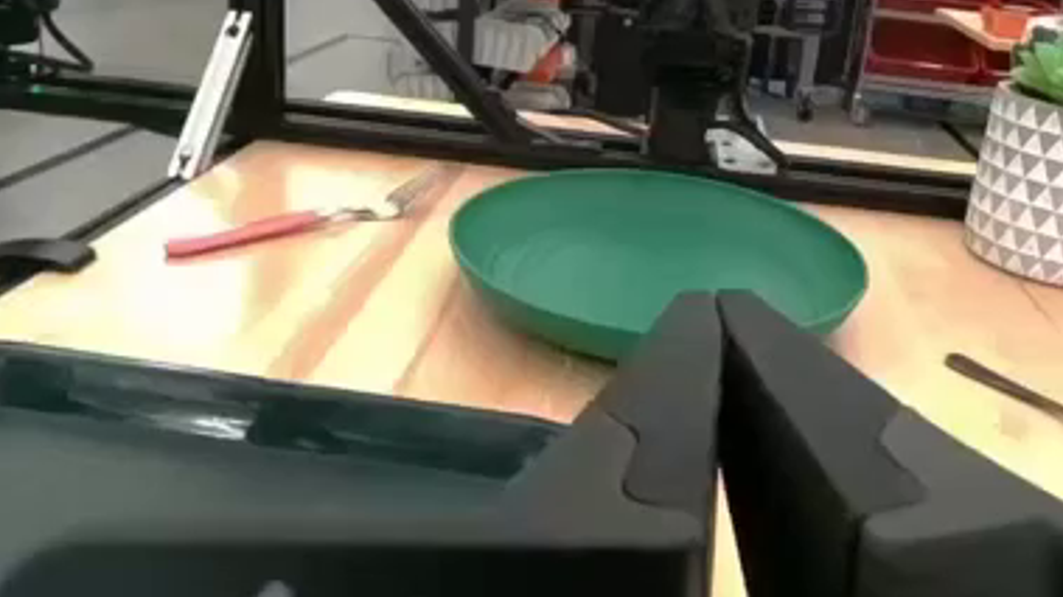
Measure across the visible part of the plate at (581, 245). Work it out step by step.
Physical size ≈ 23.3 cm
Edges: (461, 264), (865, 264)
Size in pixels = 865 - 461 = 404 px
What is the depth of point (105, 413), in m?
0.378
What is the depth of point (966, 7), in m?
3.974
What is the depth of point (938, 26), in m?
4.228
